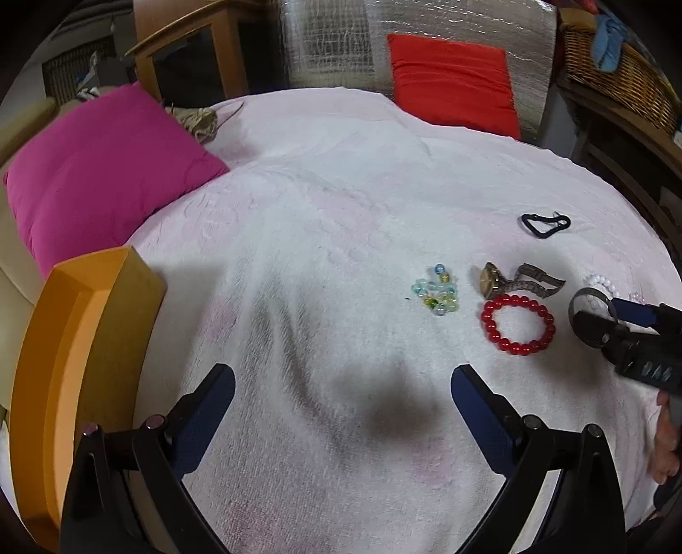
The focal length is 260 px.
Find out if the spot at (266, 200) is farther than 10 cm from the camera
yes
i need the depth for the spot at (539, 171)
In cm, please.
33.3 cm
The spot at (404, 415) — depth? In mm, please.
140 mm
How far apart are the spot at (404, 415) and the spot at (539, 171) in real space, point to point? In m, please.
0.476 m
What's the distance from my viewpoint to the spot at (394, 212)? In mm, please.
256 mm
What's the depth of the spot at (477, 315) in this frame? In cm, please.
18.0 cm
